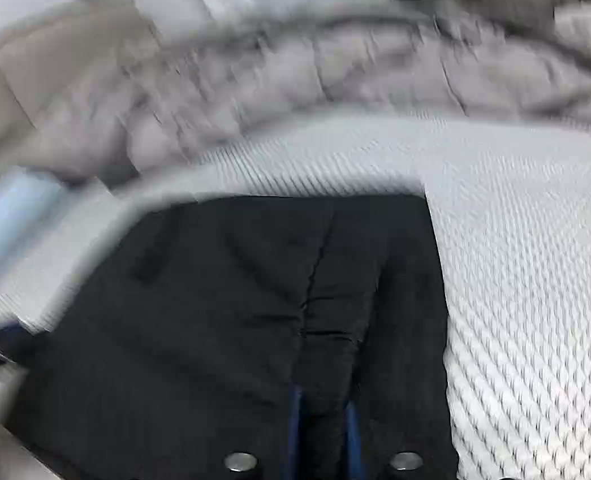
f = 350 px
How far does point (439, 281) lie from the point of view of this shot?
The depth is 225 mm.
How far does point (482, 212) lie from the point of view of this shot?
The depth is 280 mm.
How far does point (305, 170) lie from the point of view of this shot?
The depth is 440 mm.
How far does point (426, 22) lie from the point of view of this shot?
The depth is 547 mm.
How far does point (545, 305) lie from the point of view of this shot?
The depth is 184 mm.
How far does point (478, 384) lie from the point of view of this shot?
The depth is 158 mm.
